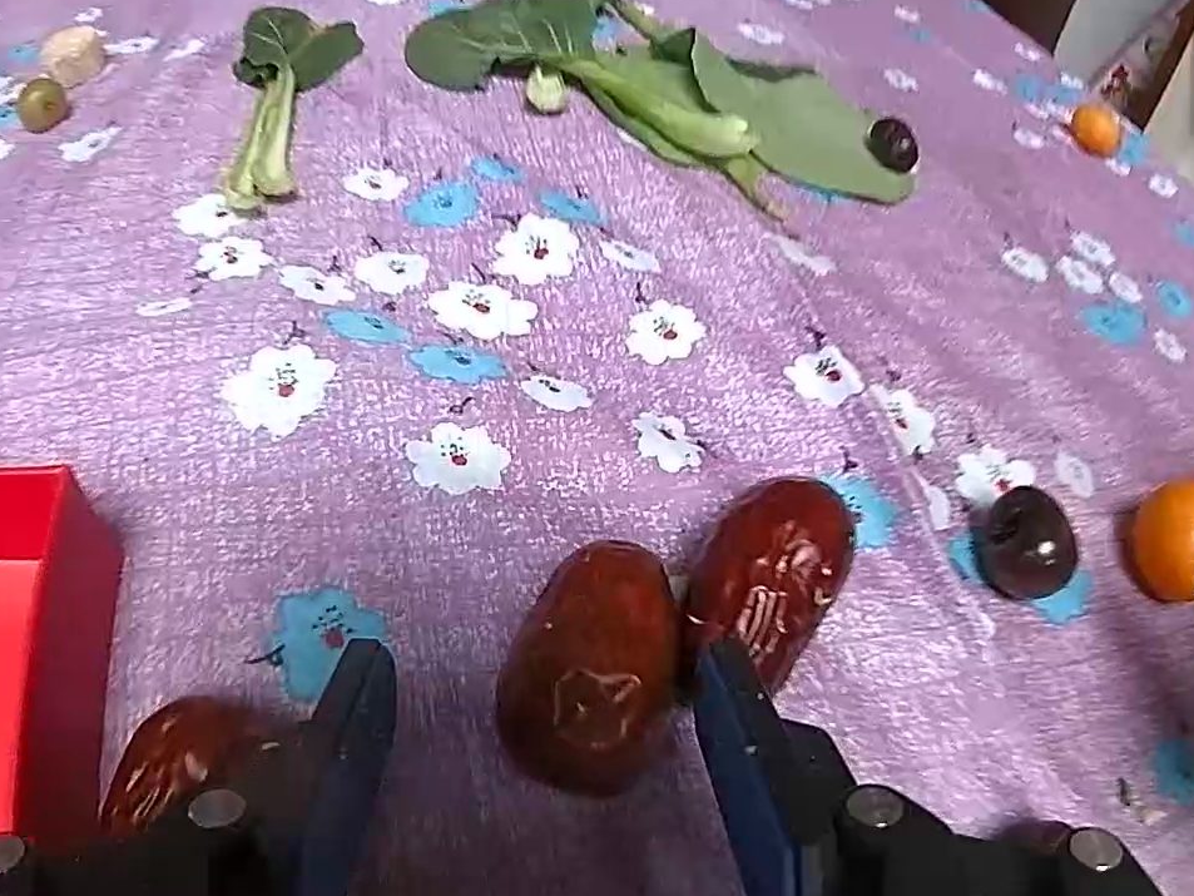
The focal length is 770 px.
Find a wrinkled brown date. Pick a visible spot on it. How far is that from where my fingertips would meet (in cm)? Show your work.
Where the fingertips would meet: pixel (544, 658), depth ≈ 13.1 cm
Wrinkled brown date: pixel (586, 678), depth ≈ 12.3 cm
Forward = object depth - fingertip depth = 12.3 - 13.1 = -0.8 cm
Right of the fingertips ≈ 0.7 cm
Down from the fingertips ≈ 0.1 cm
Distance = √(forward² + right² + down²) = √((-0.8)² + 0.7² + 0.1²) = 1.1 cm
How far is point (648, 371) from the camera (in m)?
0.200
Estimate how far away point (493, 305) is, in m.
0.209
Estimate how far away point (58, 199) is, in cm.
22.5
